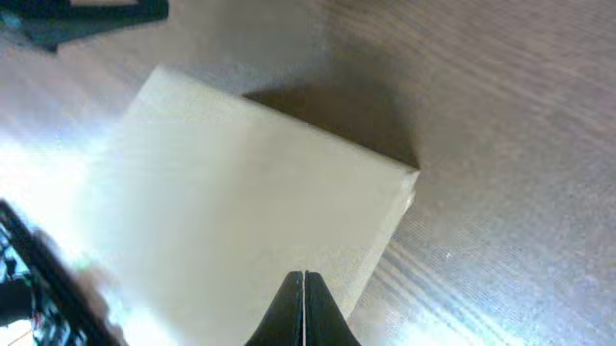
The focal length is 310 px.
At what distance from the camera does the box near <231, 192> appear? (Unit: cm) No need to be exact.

About 20 cm

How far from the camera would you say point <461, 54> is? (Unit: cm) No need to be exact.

About 24 cm

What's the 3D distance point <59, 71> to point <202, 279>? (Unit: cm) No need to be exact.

About 44 cm

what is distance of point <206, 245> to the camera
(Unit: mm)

About 210 mm

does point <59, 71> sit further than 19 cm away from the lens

Yes

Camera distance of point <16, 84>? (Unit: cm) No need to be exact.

About 51 cm

